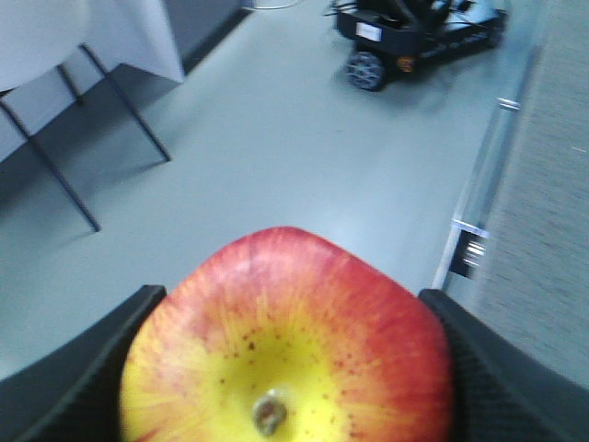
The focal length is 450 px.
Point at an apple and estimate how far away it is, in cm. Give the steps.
Location: (287, 341)
Endpoints: (137, 334), (444, 334)
Apparent size = 444 − 137 = 307 px
True size ≈ 6.3 cm
Distance = focal length × true size ÷ apparent size = 450 × 6.3 ÷ 307 = 9.2 cm
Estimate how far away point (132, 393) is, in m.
0.086
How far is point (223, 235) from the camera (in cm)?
144.2
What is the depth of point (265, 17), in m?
2.226
